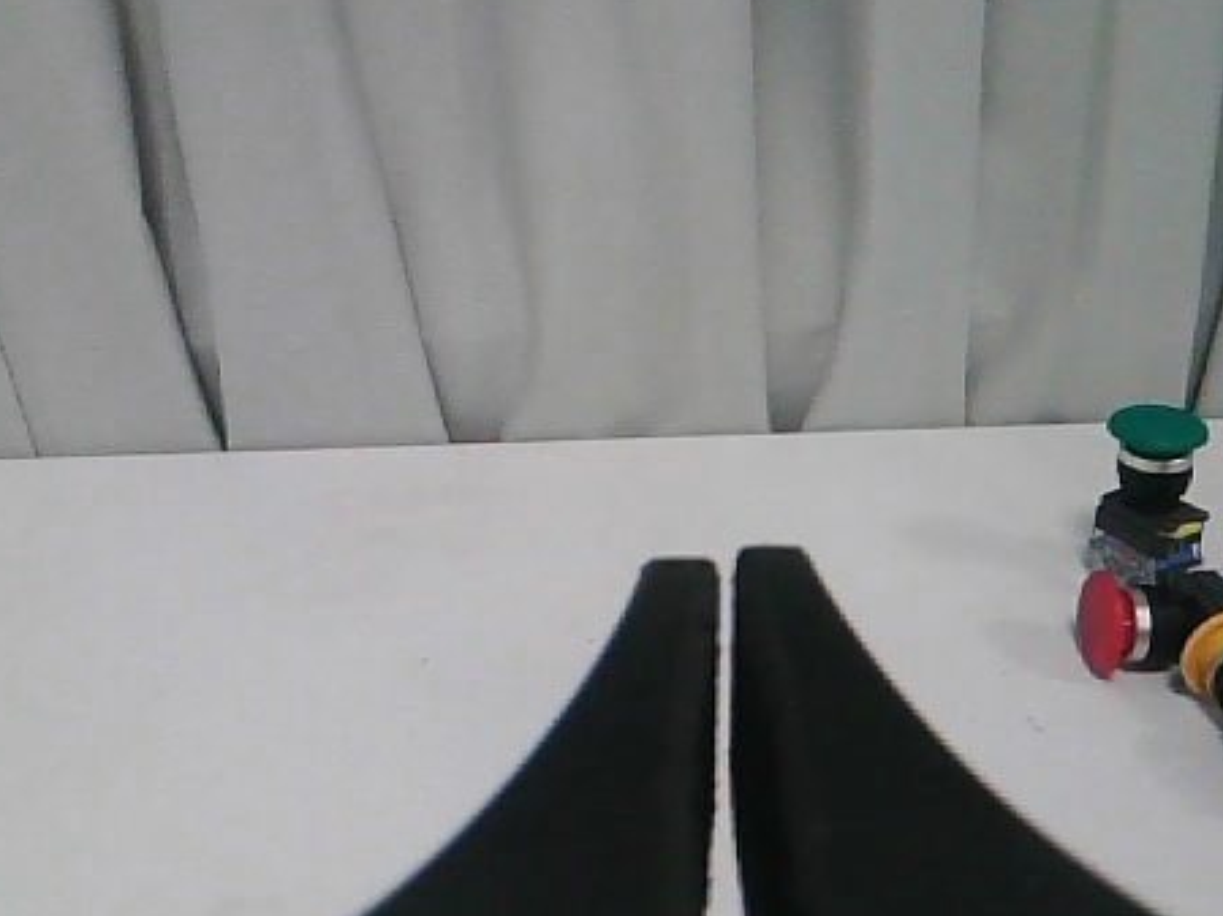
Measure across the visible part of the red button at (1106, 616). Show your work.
True size ≈ 3.9 cm
Edge pixels: (1106, 572), (1106, 678)
Size in pixels = 678 - 572 = 106 px
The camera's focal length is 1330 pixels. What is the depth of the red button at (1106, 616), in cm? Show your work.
Distance = focal length * true size / size in pixels = 1330 * 3.9 / 106 = 48.9 cm
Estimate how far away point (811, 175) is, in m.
0.666
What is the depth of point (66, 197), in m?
0.634
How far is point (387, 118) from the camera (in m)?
0.638
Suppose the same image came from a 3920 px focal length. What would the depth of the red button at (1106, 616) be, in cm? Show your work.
Distance = focal length * true size / size in pixels = 3920 * 3.9 / 106 = 144.2 cm
